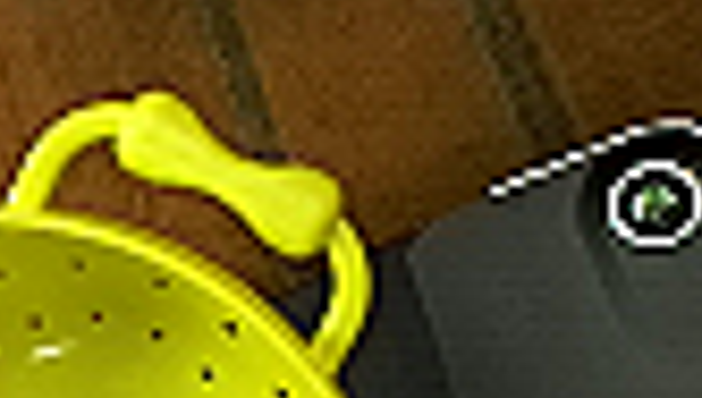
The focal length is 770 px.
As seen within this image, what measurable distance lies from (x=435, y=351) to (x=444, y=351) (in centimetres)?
1.3

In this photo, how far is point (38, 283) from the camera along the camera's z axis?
0.161 meters

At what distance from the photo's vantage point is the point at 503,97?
829mm

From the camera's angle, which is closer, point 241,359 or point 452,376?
point 241,359

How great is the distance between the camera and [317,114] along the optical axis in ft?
3.053

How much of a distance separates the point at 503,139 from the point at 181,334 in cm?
69.0

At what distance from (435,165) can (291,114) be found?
199 mm

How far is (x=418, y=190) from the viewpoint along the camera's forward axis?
0.866m

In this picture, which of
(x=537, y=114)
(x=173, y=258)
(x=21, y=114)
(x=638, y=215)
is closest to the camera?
(x=173, y=258)

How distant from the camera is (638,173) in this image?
1.608 feet

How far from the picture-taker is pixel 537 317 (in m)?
0.510

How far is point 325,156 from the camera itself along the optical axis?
3.022 feet

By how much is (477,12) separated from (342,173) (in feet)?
0.756

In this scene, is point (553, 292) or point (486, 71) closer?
point (553, 292)

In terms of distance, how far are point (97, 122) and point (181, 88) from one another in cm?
89.2

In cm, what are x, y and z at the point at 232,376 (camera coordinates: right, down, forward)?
(-2.7, 4.0, 16.8)

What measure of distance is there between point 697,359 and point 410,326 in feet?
0.627

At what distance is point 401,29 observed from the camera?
88.7 centimetres

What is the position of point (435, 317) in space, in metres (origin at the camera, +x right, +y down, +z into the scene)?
(0.059, 0.085, 0.546)

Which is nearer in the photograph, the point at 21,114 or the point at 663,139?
the point at 663,139

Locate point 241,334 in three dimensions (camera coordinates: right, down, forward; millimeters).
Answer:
(-24, 30, 165)

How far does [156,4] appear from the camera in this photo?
1.060 meters

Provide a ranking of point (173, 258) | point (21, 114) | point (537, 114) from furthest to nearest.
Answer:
point (21, 114), point (537, 114), point (173, 258)
